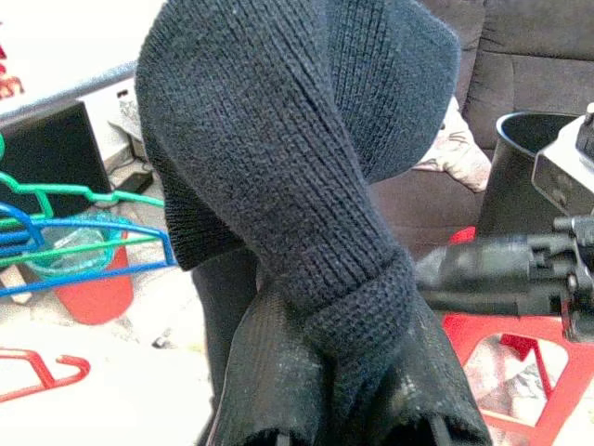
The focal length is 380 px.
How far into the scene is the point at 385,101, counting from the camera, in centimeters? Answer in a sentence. The point at 385,101 appears at a camera distance of 7.7 centimeters.
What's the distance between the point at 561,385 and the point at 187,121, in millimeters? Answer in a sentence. The direct distance between the point at 561,385 and the point at 187,121 works out to 910 millimeters.
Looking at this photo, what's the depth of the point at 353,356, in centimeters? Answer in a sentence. From where the picture was taken, the point at 353,356 is about 5.7 centimeters away.
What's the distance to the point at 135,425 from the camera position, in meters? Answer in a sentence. From the lens, the point at 135,425 is about 0.886 meters away.
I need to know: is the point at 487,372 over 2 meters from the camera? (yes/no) no
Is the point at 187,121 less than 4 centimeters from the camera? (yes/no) no
